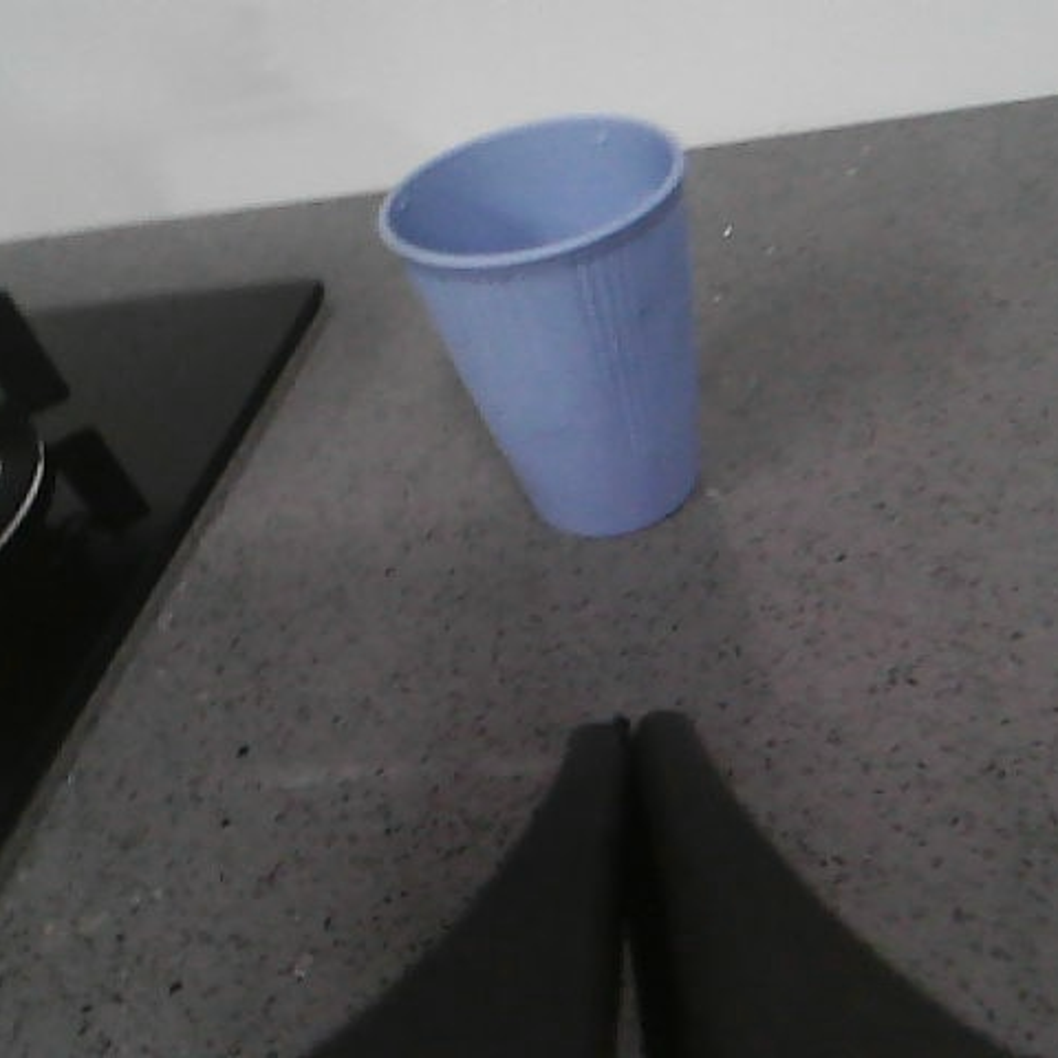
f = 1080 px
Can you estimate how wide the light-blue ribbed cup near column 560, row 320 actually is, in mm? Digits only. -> 70
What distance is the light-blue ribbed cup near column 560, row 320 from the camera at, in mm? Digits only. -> 273
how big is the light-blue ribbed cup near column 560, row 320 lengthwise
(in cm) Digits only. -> 12.0
